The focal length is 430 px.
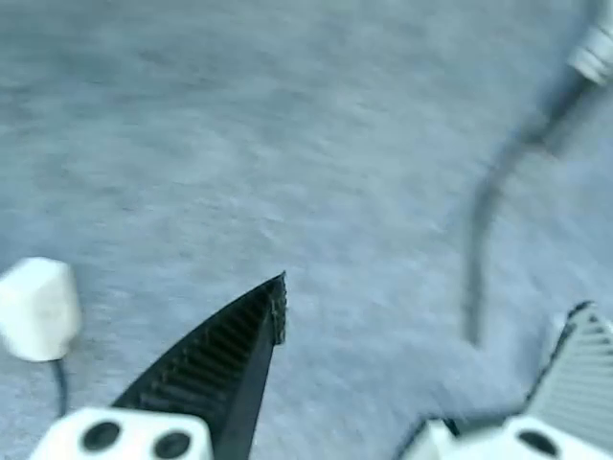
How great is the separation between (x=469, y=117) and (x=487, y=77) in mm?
17

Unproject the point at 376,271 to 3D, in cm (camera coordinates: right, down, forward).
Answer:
(3.7, 2.0, 22.2)

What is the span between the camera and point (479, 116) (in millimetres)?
189

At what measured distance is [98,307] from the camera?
9.53 inches

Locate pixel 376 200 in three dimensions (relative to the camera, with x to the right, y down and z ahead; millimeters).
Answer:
(35, -15, 207)

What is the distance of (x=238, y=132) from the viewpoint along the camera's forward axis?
0.649ft

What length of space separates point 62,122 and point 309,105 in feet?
0.377

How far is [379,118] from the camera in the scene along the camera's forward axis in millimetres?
191

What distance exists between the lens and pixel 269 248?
0.221 metres

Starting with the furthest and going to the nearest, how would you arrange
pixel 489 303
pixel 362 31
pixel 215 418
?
1. pixel 489 303
2. pixel 362 31
3. pixel 215 418

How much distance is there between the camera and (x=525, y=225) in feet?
0.679

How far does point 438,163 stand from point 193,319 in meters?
0.153

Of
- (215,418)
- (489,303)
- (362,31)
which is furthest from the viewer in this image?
(489,303)

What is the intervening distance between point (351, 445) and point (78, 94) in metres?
0.244

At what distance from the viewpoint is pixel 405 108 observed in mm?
189

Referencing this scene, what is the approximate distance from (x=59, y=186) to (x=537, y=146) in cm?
22.6

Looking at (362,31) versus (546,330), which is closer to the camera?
(362,31)

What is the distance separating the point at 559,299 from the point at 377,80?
14.4 cm

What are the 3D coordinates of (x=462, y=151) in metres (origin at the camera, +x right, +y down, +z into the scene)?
(0.071, -0.036, 0.195)

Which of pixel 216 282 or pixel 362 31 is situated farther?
pixel 216 282

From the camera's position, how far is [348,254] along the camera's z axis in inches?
8.62

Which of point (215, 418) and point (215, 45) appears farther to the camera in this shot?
point (215, 45)

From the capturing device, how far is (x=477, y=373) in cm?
24.2
